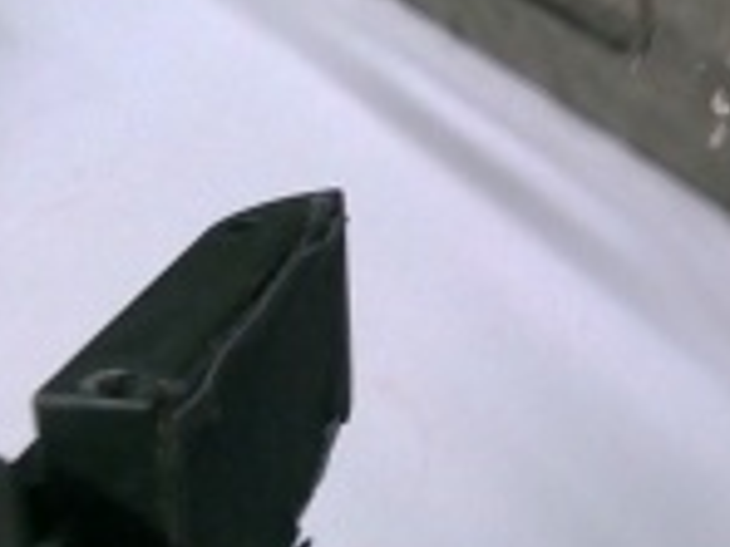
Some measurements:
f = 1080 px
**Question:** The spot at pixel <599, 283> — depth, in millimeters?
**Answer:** I'd estimate 216 millimeters.

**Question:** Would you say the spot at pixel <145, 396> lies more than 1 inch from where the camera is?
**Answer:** Yes

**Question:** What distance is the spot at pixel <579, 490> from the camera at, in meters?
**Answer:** About 0.190 meters.

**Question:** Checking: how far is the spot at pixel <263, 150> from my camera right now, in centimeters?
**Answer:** Estimated at 26.6 centimeters.

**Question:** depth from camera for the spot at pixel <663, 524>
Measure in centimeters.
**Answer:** About 18.2 centimeters.

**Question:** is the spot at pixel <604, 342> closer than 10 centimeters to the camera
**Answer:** No

